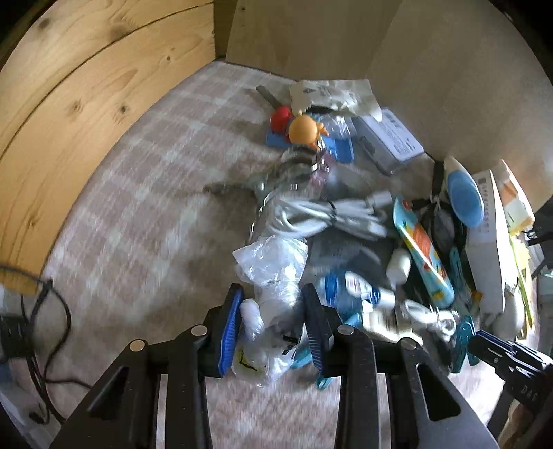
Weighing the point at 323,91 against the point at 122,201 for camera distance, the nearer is the point at 122,201.
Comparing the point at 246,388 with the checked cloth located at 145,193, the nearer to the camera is the point at 246,388.
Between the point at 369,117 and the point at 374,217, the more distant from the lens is the point at 369,117.
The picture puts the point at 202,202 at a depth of 5 inches.
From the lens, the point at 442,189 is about 5 inches away.
